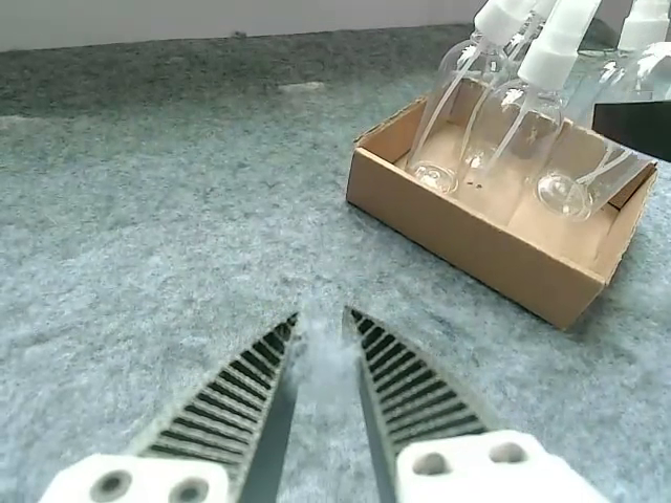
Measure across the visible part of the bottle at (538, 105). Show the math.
Physical span ≈ 3.7 cm
Opposite edges: (497, 87), (562, 117)
Span in pixels = √((562 - 497)² + (117 - 87)²) = 72 px
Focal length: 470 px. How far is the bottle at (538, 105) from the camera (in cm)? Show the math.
Depth = focal length · physical span / span in pixels = 470 · 3.7 / 72 = 24.2 cm
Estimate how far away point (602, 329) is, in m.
0.268
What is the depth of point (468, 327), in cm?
25.4
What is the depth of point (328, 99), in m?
0.397
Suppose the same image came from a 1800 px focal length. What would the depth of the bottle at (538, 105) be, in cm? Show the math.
Depth = focal length · physical span / span in pixels = 1800 · 3.7 / 72 = 92.5 cm
